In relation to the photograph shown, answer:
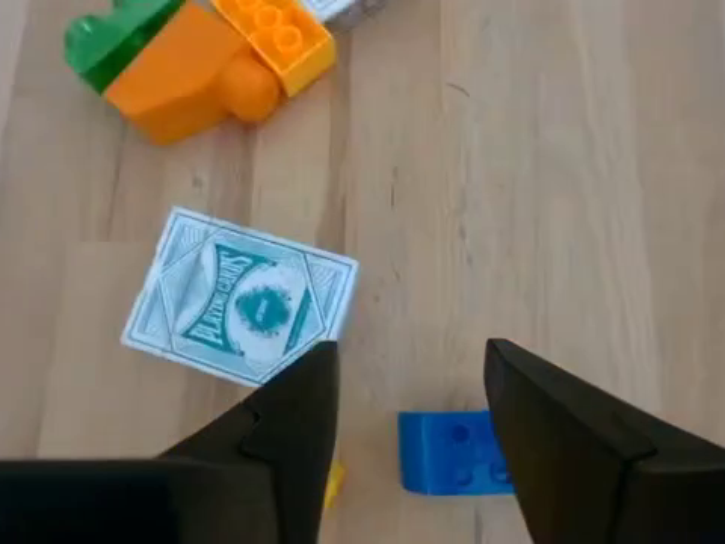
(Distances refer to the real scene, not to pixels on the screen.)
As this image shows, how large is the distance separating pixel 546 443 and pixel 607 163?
19.3cm

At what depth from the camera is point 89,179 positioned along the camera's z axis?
249mm

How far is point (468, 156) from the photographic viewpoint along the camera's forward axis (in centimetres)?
23.5

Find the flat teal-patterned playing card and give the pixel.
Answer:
[240,302]

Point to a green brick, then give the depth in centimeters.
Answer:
(123,40), 22.6 centimeters

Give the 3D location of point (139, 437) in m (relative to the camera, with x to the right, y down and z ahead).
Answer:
(-0.101, 0.075, 0.218)

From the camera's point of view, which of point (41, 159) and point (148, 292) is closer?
point (148, 292)

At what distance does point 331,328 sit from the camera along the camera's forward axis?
204mm

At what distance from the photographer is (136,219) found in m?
0.242

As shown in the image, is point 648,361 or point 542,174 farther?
point 542,174

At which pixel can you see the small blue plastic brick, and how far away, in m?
[452, 452], 0.191 m

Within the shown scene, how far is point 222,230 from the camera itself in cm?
21.7

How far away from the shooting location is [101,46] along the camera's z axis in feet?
0.744

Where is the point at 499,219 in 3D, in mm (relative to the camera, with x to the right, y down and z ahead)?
(64, -24, 227)

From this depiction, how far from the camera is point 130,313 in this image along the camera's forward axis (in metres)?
0.211

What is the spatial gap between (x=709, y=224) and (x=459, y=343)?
12.7 cm

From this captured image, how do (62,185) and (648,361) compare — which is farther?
(62,185)

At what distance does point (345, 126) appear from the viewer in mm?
244

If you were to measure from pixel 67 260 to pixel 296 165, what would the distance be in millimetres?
124

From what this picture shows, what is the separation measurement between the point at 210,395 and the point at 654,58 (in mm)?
269
